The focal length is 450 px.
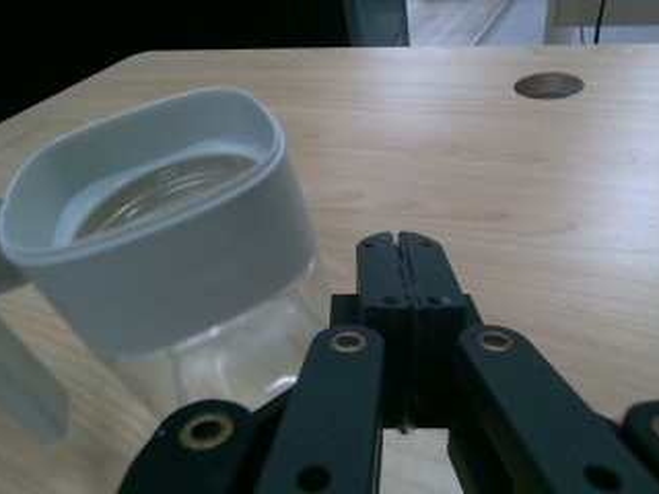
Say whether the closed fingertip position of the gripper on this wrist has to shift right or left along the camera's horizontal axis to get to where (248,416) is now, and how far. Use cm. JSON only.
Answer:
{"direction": "left", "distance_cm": 2.7}

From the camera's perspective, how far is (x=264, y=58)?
50.8 centimetres

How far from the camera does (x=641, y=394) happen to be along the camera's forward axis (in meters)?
0.15

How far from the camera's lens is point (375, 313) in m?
0.08

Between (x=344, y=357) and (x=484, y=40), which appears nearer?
(x=344, y=357)

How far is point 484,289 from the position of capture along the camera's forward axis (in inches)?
7.69

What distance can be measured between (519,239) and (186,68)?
0.46 m

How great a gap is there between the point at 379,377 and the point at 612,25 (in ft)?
4.82

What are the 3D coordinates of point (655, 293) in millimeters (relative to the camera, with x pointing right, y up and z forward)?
(134, -19, 174)

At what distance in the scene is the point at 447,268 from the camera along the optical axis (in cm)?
9.2

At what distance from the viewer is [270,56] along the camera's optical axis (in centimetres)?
50.8

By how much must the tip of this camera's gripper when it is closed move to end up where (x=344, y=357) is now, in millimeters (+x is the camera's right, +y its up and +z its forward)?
(-14, -10, -43)

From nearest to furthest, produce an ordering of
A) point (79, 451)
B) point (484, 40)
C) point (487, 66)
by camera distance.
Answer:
1. point (79, 451)
2. point (487, 66)
3. point (484, 40)

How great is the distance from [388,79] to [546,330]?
0.29 m

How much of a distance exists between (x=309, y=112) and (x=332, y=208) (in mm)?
142

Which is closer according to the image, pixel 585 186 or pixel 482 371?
pixel 482 371

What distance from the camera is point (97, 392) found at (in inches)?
7.92

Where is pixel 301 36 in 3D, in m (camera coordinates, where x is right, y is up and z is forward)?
(-0.084, 0.653, 1.389)

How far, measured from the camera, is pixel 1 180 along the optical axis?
398 mm

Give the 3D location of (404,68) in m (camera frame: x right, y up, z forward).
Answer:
(0.069, 0.163, 0.405)

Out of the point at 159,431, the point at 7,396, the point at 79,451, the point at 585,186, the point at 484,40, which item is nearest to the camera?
the point at 159,431

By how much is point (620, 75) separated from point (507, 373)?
35.2cm

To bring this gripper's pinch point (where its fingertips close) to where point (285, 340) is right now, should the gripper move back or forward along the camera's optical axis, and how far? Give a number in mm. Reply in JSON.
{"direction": "forward", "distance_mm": 84}

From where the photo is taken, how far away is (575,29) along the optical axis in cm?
124.3

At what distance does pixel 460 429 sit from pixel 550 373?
2.0 cm

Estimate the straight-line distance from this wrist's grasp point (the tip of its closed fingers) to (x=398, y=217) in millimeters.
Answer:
139
